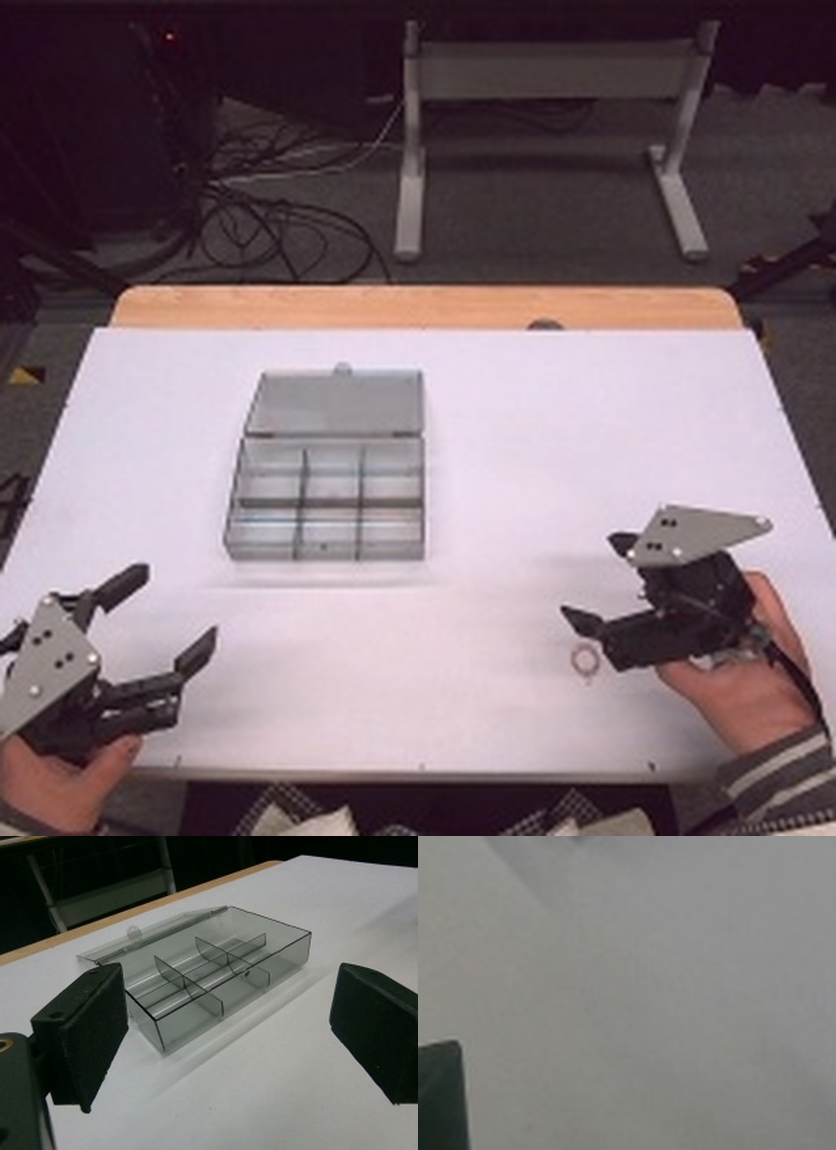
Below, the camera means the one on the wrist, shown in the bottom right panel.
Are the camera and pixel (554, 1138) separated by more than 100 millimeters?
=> yes
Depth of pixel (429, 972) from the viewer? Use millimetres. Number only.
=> 217
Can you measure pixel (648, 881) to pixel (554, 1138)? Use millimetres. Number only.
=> 102
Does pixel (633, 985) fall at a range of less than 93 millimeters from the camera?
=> no
